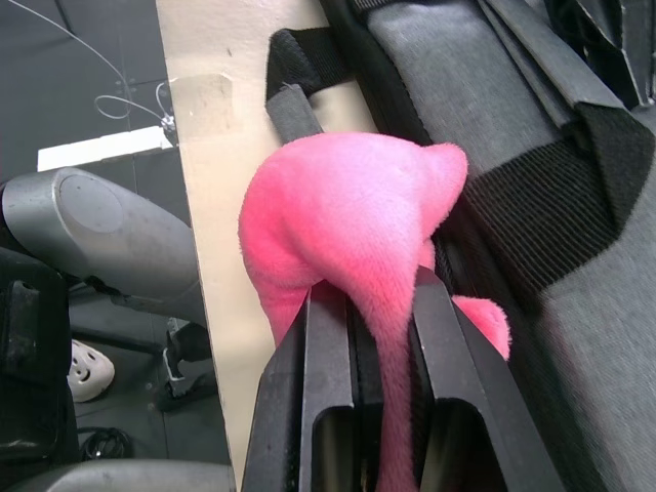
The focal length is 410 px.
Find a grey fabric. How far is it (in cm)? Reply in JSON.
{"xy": [290, 112], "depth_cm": 18.4}
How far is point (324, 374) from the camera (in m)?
0.062
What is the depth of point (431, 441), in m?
0.062
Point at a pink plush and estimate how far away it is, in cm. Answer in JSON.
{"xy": [344, 209], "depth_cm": 7.5}
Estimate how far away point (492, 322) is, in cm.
7.8
